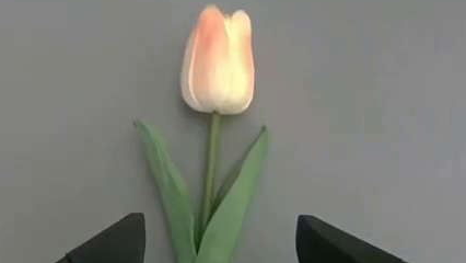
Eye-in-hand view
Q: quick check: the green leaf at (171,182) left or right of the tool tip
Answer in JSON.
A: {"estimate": "left"}
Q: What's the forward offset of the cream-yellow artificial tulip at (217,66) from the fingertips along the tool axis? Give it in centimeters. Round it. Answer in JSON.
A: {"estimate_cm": 6}
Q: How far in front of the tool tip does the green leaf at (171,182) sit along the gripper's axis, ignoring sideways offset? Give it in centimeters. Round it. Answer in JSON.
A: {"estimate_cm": 4}
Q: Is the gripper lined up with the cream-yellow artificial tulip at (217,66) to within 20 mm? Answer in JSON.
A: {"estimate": false}
